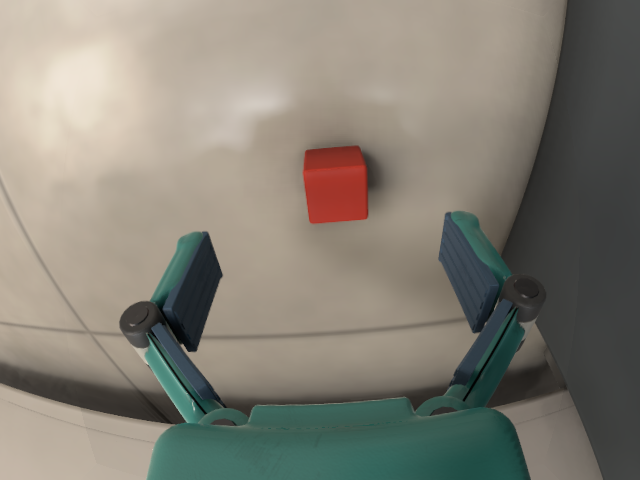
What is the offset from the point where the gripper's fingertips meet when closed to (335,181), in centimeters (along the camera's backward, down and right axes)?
(-2.6, -3.1, 0.4)

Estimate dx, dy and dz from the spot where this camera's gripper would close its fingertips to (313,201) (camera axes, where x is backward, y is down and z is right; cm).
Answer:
(-3.2, -2.1, -0.7)

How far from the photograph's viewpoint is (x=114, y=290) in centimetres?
25.3

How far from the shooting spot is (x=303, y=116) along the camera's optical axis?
0.17 m

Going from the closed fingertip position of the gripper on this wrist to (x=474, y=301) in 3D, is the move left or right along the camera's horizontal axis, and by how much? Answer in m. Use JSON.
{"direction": "right", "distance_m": 0.050}

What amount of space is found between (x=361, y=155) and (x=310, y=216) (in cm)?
4.2

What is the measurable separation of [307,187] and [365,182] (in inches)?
1.15

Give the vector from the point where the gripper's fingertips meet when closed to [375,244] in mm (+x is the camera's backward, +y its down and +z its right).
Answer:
(-89, 1, 35)

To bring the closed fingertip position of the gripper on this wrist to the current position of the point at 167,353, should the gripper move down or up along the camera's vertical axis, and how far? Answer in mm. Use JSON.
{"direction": "down", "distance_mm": 30}

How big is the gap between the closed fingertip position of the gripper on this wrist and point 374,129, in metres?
0.08

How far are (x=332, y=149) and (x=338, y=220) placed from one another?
0.04 metres

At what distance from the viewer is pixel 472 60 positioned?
5.96 inches

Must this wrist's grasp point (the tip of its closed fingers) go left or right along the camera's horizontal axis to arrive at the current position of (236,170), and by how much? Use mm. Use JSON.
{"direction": "left", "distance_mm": 53}

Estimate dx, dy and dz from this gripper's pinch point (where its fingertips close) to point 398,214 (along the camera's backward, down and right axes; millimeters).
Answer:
(-75, -18, 48)

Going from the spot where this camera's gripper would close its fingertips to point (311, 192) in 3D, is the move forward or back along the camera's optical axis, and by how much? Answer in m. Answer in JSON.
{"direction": "forward", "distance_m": 0.029}

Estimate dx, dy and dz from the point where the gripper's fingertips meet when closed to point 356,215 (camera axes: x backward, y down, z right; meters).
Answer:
(-0.037, -0.015, 0.016)

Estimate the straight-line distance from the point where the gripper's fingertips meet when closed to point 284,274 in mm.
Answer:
111

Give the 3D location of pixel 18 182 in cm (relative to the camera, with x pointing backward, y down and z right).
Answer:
(-18.7, -4.7, -24.5)

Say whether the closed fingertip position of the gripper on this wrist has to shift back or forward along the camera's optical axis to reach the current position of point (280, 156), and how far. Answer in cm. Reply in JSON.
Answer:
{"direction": "forward", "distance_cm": 5.1}

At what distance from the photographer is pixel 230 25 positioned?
5.59 inches
